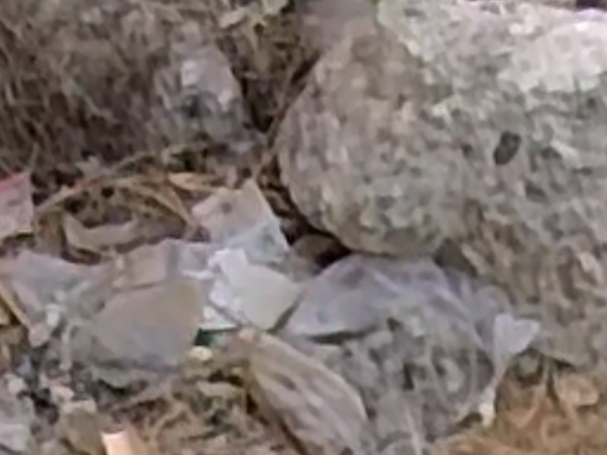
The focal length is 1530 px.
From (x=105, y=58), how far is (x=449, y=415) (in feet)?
1.272

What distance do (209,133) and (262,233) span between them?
9.0 centimetres

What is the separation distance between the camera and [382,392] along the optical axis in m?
1.044

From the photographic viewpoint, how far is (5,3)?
1.222m

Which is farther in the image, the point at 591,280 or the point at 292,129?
the point at 292,129

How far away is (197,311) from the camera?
1.109 meters

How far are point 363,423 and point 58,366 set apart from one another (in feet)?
0.720

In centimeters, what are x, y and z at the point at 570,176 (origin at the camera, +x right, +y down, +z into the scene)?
(17.9, -3.4, 104.6)

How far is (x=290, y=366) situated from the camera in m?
1.055

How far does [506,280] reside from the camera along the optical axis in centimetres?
108.9

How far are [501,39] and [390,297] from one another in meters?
0.200

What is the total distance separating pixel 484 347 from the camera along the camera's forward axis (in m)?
1.068

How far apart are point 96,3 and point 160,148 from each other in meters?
0.132

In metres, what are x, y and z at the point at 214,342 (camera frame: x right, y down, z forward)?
(-0.064, 0.082, 1.097)

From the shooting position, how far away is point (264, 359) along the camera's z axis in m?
1.057

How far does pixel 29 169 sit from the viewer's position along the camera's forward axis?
1211 millimetres

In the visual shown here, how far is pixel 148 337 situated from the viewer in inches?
43.12

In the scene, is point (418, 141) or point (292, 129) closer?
point (418, 141)

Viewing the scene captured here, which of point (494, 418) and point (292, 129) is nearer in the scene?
point (494, 418)

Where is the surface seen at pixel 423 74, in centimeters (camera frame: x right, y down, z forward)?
(8.6, -11.0, 110.8)

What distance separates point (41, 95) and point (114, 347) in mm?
235
